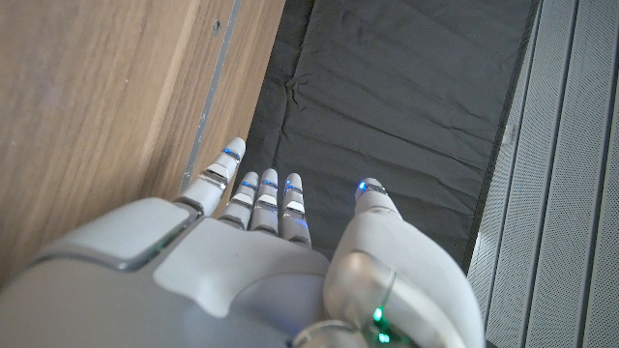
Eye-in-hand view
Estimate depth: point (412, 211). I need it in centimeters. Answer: Roughly 73.4 cm.
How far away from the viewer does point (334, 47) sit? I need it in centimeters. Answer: Roughly 66.6 cm.
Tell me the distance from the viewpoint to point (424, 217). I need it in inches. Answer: Roughly 29.3 in.
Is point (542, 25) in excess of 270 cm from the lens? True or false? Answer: False.
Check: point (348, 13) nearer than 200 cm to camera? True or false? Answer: True.
